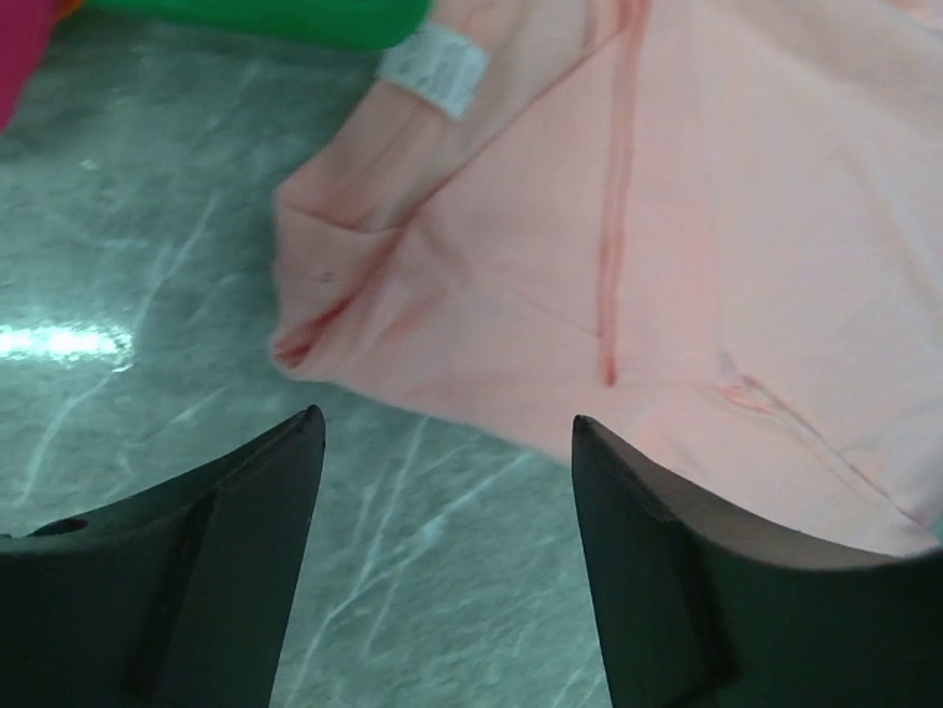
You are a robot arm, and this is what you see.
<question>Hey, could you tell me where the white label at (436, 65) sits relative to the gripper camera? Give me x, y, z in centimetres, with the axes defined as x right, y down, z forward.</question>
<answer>(-1.2, -10.5, 20.5)</answer>
